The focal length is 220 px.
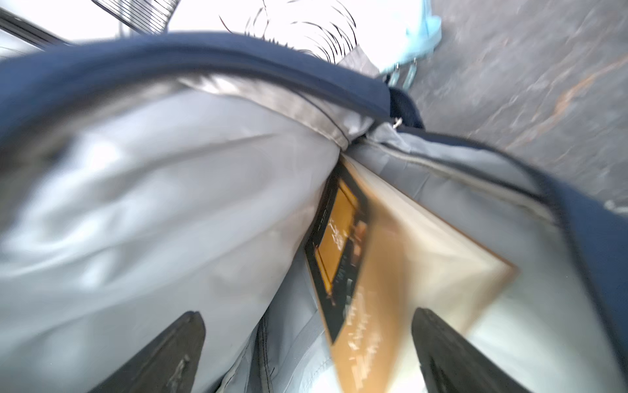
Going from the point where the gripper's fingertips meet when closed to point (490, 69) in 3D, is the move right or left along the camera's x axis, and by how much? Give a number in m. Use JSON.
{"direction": "right", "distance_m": 0.202}

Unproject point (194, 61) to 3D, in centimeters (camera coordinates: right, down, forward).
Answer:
(-4.6, -5.1, 8.9)

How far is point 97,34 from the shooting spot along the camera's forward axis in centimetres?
58.1

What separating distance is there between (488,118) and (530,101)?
31mm

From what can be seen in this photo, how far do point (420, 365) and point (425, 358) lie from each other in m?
0.010

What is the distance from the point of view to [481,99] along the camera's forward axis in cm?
23.8

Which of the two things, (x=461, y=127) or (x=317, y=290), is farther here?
(x=461, y=127)

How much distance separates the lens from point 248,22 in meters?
0.517

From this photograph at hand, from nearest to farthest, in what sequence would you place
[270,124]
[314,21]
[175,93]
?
1. [175,93]
2. [270,124]
3. [314,21]

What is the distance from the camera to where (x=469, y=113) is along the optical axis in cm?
24.3

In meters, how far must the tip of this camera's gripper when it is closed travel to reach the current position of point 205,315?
0.105

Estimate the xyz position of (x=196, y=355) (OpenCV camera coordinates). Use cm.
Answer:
(-4.4, 6.0, 8.8)

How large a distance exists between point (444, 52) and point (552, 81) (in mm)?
133

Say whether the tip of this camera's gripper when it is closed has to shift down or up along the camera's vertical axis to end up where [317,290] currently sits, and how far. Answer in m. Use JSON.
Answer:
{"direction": "down", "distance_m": 0.039}

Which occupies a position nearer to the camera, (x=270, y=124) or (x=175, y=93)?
(x=175, y=93)

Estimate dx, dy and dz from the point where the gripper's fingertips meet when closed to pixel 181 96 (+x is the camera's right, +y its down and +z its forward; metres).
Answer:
(-0.054, -0.091, 0.002)

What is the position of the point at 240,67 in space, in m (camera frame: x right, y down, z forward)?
(-0.030, -0.053, 0.098)

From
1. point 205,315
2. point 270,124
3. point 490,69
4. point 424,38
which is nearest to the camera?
point 270,124

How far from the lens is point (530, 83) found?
209 millimetres

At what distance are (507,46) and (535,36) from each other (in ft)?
0.070

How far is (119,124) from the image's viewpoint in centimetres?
8.5

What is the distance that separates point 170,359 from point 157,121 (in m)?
0.084

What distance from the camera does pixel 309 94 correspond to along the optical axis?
12.6cm

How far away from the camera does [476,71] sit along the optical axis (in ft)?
0.827

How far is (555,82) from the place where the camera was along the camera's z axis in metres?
0.195

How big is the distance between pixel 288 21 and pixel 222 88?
1.667 ft

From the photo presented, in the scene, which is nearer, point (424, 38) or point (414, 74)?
point (424, 38)
